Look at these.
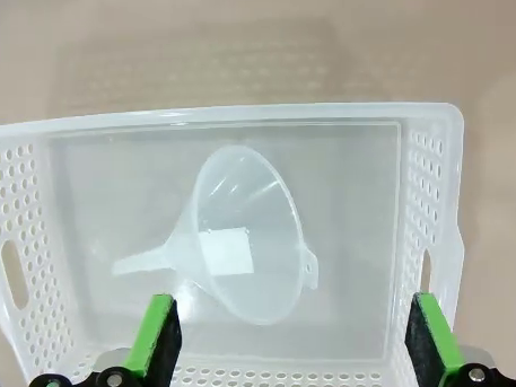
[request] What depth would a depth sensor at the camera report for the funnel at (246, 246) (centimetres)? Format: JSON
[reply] {"value_cm": 28.3}
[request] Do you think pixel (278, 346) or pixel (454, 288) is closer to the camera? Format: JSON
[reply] {"value": "pixel (454, 288)"}
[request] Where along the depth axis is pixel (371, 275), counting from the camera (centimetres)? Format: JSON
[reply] {"value_cm": 27.6}
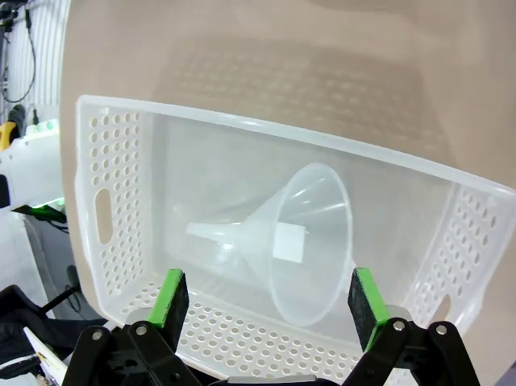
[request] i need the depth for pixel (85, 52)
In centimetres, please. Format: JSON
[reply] {"value_cm": 25.4}
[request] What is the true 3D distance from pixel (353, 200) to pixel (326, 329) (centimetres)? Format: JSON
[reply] {"value_cm": 13.5}
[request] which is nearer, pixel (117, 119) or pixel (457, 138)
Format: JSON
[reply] {"value": "pixel (457, 138)"}
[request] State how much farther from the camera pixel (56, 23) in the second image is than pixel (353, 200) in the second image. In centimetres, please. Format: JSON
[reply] {"value_cm": 21.1}
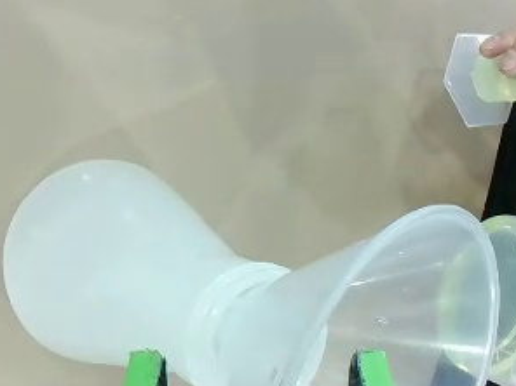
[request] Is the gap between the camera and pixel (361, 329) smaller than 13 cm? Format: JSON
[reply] {"value": false}
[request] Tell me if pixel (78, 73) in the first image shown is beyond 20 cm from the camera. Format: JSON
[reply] {"value": true}
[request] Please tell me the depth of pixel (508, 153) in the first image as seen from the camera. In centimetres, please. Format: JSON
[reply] {"value_cm": 23.9}
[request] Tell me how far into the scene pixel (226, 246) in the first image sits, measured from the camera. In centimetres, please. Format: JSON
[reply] {"value_cm": 28.6}
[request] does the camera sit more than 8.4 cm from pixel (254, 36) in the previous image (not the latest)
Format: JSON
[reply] {"value": true}
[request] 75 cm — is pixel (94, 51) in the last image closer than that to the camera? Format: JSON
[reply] {"value": true}
